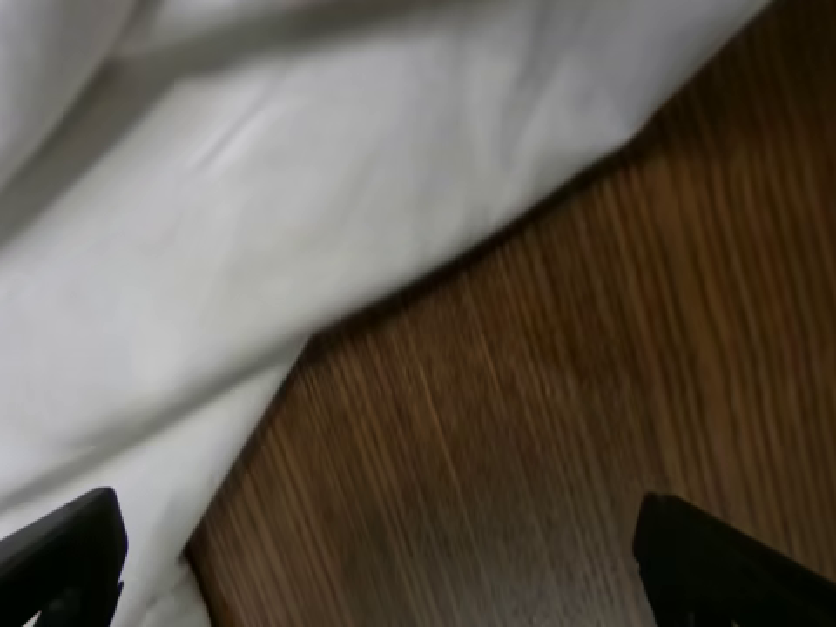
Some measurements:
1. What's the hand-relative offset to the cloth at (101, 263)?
left by 6.1 centimetres, up by 3.1 centimetres and forward by 3.9 centimetres
